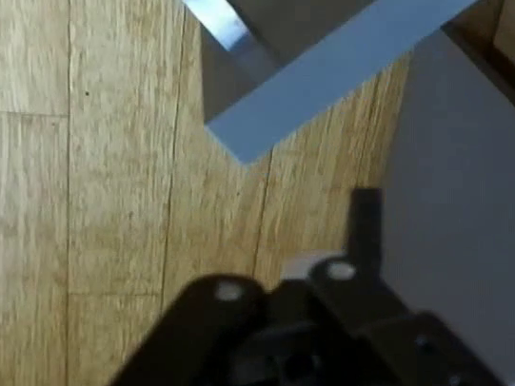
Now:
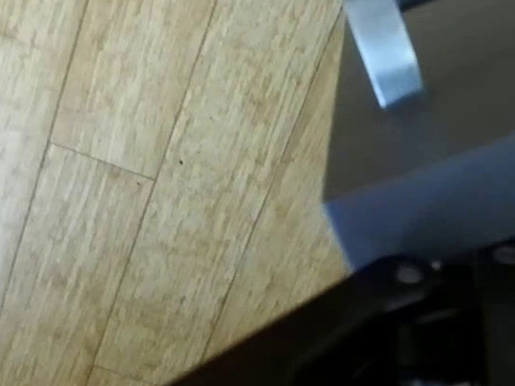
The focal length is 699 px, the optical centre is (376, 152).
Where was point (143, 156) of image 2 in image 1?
[49, 97]
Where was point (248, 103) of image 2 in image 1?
[133, 22]
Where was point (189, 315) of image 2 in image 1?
[141, 226]
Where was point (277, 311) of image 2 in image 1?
[220, 202]
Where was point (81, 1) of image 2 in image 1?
out of view
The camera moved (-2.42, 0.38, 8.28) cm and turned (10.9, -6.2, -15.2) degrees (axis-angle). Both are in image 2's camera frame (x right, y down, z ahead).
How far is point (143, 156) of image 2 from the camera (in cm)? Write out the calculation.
Match in image 1: (49, 97)
Lens distortion: small
Without the rotation = (49, 97) rotated by (-10.9, 6.2, 15.2) degrees = (146, 158)
Shift in x = 146 - 143 = 3 px, too small to triangulate
Depth ≈ 87.5 cm
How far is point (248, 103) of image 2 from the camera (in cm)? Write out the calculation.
Match in image 1: (133, 22)
Lens distortion: small
Without the rotation = (133, 22) rotated by (-10.9, 6.2, 15.2) degrees = (242, 111)
Shift in y = 111 - 103 = 8 px, too small to triangulate
Depth ≈ 85.2 cm
